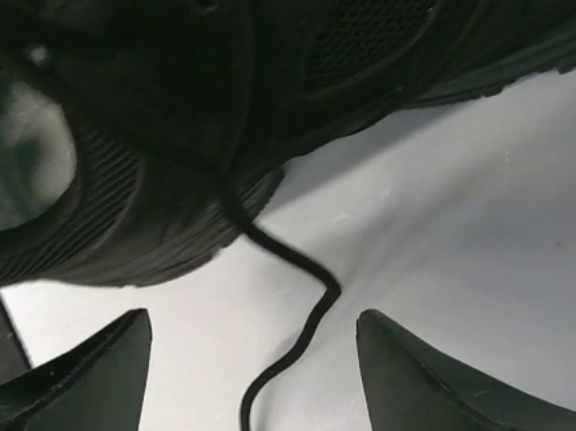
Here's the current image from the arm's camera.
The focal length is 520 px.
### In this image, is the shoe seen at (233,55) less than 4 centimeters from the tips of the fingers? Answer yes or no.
No

